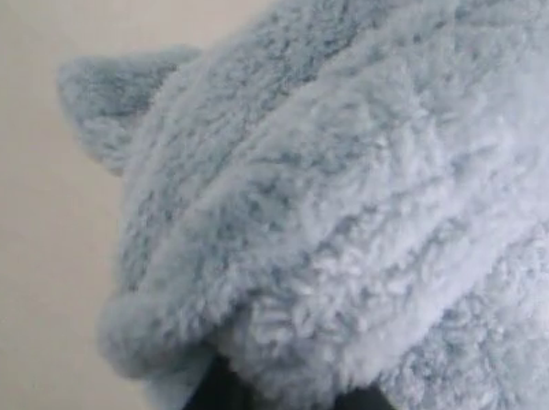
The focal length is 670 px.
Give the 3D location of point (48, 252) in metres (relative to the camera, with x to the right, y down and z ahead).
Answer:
(-0.075, 0.016, 0.227)

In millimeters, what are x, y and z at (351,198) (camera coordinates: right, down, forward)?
(11, -1, 93)

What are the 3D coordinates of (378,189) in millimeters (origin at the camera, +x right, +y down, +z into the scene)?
(15, -2, 95)

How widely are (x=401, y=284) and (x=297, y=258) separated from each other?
1.7 centimetres

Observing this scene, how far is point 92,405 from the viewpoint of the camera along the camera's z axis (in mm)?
214

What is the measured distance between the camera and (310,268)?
92 millimetres

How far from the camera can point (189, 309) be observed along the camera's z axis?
92 millimetres

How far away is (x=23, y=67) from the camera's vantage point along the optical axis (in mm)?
248

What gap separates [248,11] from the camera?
10.15 inches

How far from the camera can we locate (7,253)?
226 mm

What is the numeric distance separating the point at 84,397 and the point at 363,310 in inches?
5.83

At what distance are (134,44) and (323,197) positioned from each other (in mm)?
180

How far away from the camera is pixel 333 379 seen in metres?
0.093

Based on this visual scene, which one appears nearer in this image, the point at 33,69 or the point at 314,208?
the point at 314,208

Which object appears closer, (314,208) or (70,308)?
(314,208)

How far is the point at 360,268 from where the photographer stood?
0.307 feet

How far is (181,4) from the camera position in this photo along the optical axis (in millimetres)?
258

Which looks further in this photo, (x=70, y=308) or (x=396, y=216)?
(x=70, y=308)

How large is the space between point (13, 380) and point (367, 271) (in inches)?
6.34
